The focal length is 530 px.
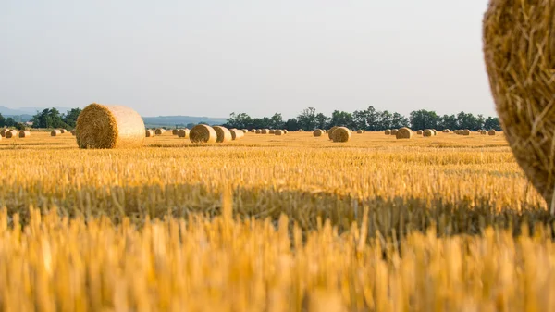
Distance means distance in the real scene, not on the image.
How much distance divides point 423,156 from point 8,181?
30.0 ft

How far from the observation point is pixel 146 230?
269 centimetres

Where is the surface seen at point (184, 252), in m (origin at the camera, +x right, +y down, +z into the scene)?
(-0.42, 0.43, 2.36)

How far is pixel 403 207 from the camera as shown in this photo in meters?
4.30

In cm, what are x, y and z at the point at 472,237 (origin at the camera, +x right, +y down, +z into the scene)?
(114, 48, 308)

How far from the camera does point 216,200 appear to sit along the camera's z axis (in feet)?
15.3

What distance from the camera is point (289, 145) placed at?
2259cm

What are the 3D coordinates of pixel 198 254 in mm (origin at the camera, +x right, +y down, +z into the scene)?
(-345, 428, 2295)

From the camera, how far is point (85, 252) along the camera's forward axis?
2467 millimetres

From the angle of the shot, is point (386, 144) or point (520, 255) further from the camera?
point (386, 144)

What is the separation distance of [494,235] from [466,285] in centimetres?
120

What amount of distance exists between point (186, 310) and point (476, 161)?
11.5 m

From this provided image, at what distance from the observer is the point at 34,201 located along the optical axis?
486 centimetres

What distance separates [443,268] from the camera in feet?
7.16

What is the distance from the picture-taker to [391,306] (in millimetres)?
1759

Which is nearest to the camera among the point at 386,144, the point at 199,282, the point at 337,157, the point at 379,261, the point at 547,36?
the point at 199,282

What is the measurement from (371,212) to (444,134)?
49.8 meters

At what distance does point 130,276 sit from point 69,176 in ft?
16.5

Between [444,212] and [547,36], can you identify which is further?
[444,212]

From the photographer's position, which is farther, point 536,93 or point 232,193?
point 232,193

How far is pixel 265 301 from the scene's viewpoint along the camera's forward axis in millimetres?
1855

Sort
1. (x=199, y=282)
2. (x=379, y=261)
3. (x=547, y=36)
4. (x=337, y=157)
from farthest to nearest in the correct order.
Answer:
1. (x=337, y=157)
2. (x=547, y=36)
3. (x=379, y=261)
4. (x=199, y=282)

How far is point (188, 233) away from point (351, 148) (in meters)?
15.9
